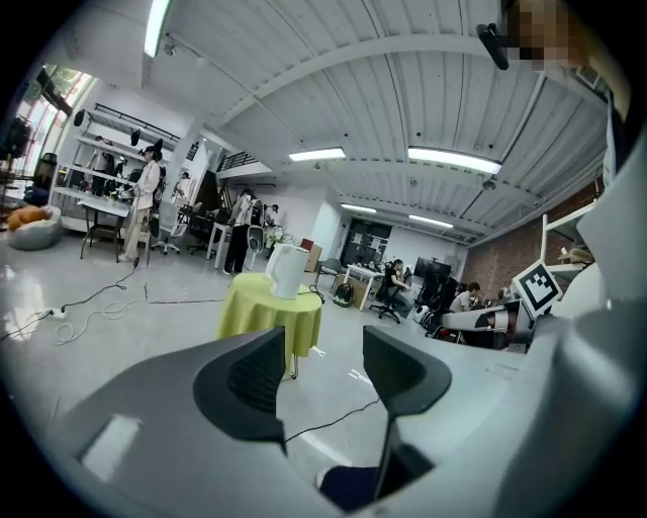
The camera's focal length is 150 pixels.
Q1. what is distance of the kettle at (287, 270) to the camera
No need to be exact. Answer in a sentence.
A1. The kettle at (287, 270) appears at a camera distance of 0.7 metres.

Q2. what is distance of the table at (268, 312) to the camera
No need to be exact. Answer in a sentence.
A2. The table at (268, 312) appears at a camera distance of 0.6 metres.

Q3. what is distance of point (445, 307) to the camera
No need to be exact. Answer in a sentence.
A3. Point (445, 307) appears at a camera distance of 2.2 metres.

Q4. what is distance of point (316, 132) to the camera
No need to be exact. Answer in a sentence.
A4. Point (316, 132) appears at a camera distance of 2.2 metres.

